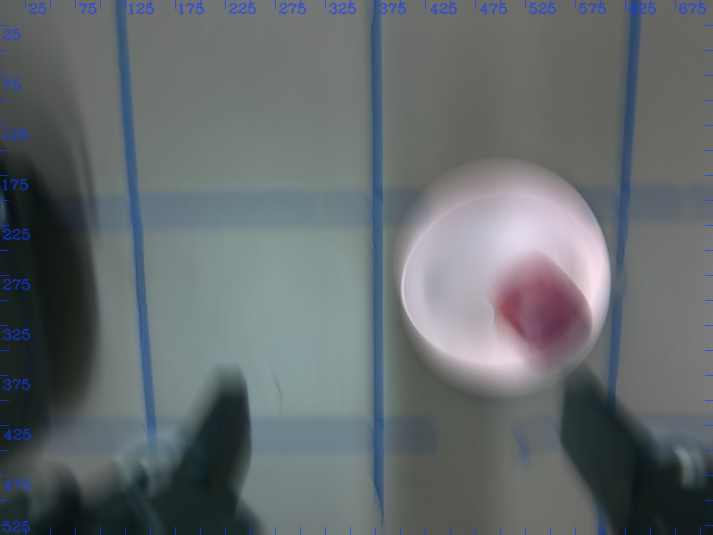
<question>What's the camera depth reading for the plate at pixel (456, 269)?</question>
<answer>51.4 cm</answer>
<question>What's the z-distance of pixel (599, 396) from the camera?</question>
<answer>12.9 cm</answer>
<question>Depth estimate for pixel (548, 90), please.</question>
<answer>49.3 cm</answer>
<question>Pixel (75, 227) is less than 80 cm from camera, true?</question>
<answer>yes</answer>
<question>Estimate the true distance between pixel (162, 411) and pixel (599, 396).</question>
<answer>51.2 cm</answer>
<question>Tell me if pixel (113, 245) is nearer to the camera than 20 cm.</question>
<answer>no</answer>
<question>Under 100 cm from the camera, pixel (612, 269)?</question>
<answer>yes</answer>
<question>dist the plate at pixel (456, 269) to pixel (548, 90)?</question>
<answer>19.0 cm</answer>
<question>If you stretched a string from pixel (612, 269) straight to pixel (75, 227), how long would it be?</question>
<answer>53.5 cm</answer>
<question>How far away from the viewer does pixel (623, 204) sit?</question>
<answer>50.6 cm</answer>
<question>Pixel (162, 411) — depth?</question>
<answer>54.6 cm</answer>
